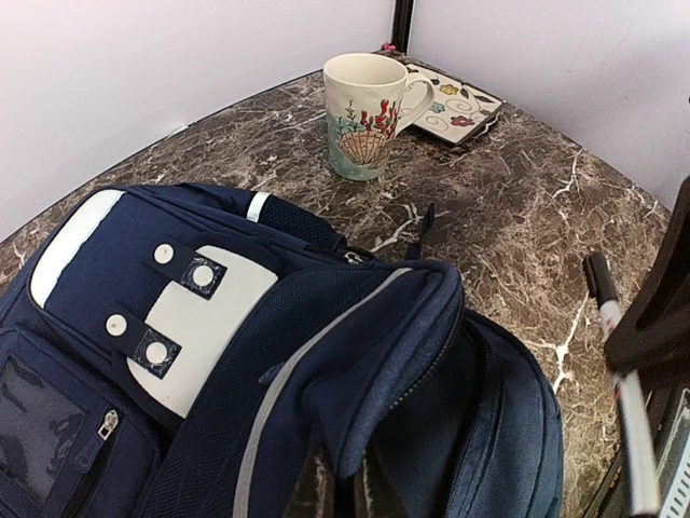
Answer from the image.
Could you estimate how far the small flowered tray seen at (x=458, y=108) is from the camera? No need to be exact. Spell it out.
fifty-seven centimetres
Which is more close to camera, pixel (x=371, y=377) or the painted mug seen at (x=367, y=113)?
pixel (x=371, y=377)
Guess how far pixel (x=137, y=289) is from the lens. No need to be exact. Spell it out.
twenty-three centimetres
